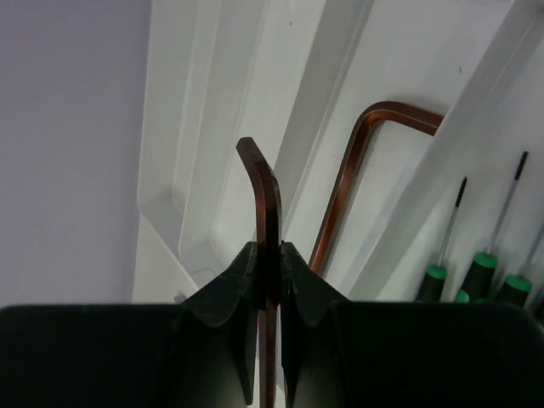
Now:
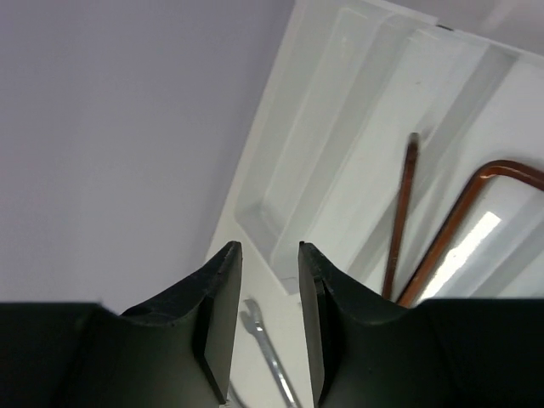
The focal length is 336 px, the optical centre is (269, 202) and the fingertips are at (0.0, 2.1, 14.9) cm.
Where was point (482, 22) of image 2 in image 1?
out of view
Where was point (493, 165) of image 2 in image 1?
[374, 109]
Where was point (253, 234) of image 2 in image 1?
[161, 226]
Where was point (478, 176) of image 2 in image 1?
[360, 124]
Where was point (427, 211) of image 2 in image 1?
[319, 176]
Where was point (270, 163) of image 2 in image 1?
[169, 144]
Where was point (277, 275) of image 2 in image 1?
[186, 269]
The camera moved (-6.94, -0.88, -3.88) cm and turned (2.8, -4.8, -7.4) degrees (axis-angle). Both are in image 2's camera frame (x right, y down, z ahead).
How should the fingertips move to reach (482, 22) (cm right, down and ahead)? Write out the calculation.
Same point in image 1: out of view, so can't triangulate
Estimated depth ≈ 22.3 cm
Right of the camera ≈ 14.4 cm
Down from the camera ≈ -12.1 cm
Offset = (right, down, depth) − fingertips = (14.4, -12.1, 22.3) − (0.0, 2.1, 14.9) = (14.4, -14.2, 7.4) cm
If I closed now, would that point be between the fingertips? no
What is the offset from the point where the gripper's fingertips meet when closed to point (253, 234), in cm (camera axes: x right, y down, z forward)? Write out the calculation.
Same point in image 1: (161, 226)
Lens distortion: small
Without the rotation = (161, 226) rotated by (-2.8, 4.8, 7.4) degrees = (188, 230)
Shift in x = 188 − 253 = -65 px
Pixels from centre = 188 − 269 = -81 px
Depth = (focal length × move right − pixels from centre × move ahead) ÷ shift = (336 × (-6.94) − (-81) × (-3.88)) ÷ (-65) = (-2331.84 − 314.28) ÷ (-65) = -2646.12 ÷ (-65) = 40.7 cm
Right of the camera = (x − centre x) × depth ÷ focal length = (253 − 269) × 40.7 ÷ 336 = -1.9 cm
Down from the camera = (y − centre y) × depth ÷ focal length = (234 − 202) × 40.7 ÷ 336 = 3.9 cm
Offset = (right, down, depth) − fingertips = (-1.9, 3.9, 40.7) − (0.0, 2.1, 14.9) = (-1.9, 1.8, 25.8) cm
If I closed now, would that point be between the fingertips? no
